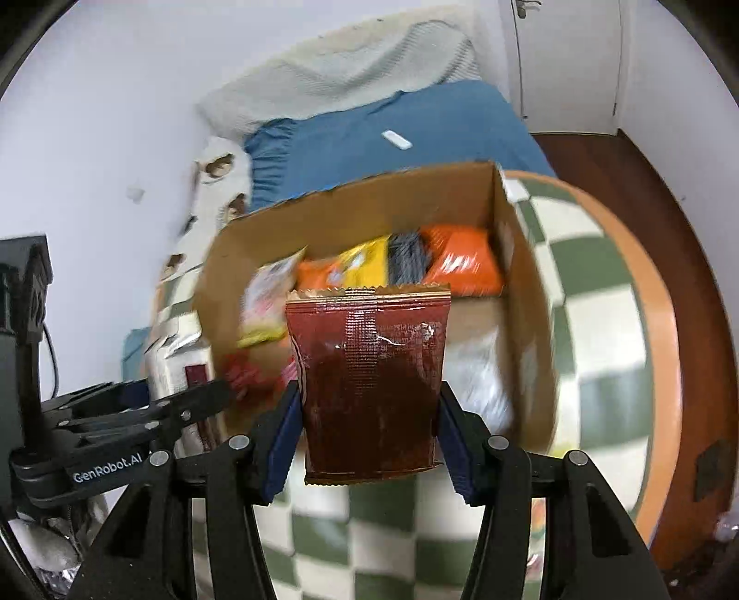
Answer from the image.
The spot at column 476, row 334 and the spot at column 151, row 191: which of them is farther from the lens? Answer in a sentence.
In this photo, of the spot at column 476, row 334 and the spot at column 151, row 191, the more distant one is the spot at column 151, row 191.

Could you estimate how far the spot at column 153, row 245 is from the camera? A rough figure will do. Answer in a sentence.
The spot at column 153, row 245 sits 94 centimeters from the camera.

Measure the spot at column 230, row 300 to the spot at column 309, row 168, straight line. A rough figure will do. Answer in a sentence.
The spot at column 230, row 300 and the spot at column 309, row 168 sit about 94 centimeters from each other.

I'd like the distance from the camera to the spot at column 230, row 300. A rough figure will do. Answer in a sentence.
The spot at column 230, row 300 appears at a camera distance of 34 centimeters.

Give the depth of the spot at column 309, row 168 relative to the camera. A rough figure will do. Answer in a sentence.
The image puts the spot at column 309, row 168 at a depth of 106 centimeters.

